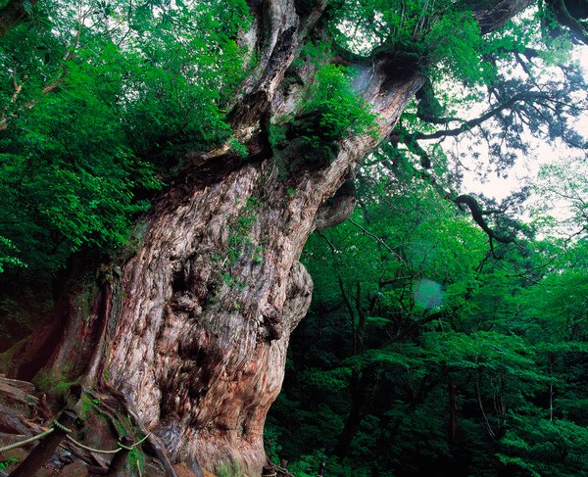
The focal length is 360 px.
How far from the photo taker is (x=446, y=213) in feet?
39.8

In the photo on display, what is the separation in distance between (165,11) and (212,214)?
2.57 m

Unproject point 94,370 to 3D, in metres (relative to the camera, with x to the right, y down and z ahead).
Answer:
(-1.88, 1.25, 3.39)

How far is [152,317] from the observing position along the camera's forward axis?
13.5ft

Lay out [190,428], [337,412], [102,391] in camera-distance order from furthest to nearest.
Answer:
[337,412] → [190,428] → [102,391]

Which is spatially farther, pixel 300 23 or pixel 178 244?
pixel 300 23

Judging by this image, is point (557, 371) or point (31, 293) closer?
point (31, 293)

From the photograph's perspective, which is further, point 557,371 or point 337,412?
point 337,412

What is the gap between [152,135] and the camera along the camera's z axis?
4.51m

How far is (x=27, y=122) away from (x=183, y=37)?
252 centimetres

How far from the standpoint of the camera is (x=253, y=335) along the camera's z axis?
4.80 metres

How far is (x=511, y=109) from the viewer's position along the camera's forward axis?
11.5 meters

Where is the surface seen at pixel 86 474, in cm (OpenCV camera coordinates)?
(-156, 177, 271)

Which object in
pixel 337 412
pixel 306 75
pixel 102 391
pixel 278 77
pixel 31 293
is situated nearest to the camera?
pixel 102 391

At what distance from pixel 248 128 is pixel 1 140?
286 centimetres

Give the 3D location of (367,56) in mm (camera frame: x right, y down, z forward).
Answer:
(1927, -4747, 9383)

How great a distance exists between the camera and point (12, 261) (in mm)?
3049

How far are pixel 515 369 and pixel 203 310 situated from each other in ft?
22.6

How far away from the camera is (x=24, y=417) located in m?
2.85

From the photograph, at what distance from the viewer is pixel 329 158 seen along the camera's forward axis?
260 inches

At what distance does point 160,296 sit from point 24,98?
2437mm

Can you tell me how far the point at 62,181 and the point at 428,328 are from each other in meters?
9.53

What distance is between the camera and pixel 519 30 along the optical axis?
10625 millimetres
